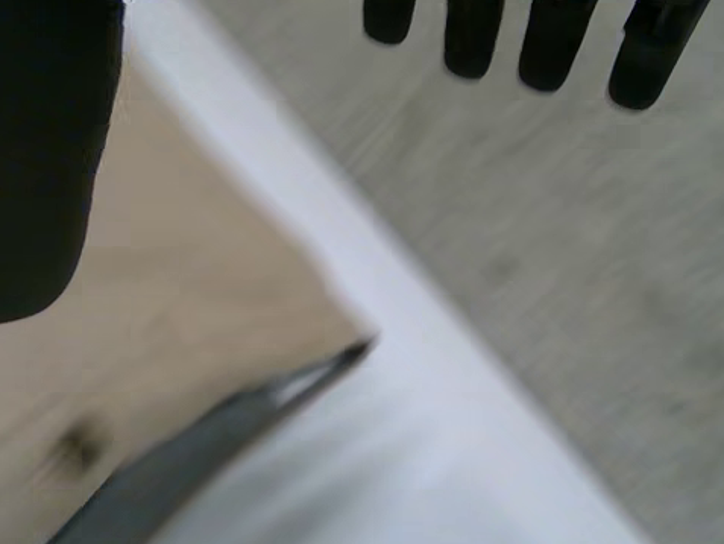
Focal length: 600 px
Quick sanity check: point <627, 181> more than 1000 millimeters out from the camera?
no
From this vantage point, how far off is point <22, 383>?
25.9 centimeters or so.
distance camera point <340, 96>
Approximately 69.2 centimeters.
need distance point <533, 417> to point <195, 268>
About 37.2 centimeters apart.
